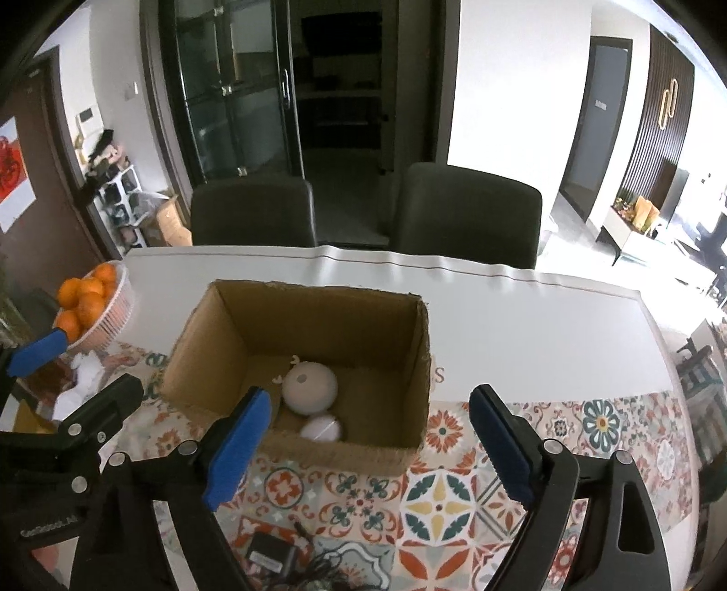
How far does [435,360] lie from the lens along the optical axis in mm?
386

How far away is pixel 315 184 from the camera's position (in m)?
2.349

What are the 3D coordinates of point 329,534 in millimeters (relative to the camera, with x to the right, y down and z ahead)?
(-40, 263, 228)

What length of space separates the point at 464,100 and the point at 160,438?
55.14 inches

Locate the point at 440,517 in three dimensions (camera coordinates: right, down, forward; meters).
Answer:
(0.087, 0.250, 0.237)

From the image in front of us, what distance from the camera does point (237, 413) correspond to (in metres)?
0.090

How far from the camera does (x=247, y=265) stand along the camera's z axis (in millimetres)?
545

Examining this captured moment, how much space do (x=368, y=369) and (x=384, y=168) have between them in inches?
54.52

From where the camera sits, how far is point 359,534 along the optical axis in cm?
22.9

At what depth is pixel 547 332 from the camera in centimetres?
41.0

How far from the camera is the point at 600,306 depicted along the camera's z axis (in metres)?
0.446

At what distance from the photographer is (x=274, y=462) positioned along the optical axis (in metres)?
0.289

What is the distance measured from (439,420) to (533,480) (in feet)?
0.966

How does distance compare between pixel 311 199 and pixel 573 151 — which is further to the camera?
pixel 573 151

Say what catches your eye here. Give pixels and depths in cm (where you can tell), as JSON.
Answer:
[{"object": "open cardboard box", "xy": [218, 318], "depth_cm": 30.2}, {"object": "patterned tile cloth", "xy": [437, 496], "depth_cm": 25.6}, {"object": "tangled cable", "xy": [325, 569]}, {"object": "black power adapter", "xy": [270, 559]}]

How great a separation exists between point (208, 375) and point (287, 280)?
0.858ft

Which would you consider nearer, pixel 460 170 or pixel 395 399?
pixel 395 399

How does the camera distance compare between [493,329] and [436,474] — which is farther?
[493,329]
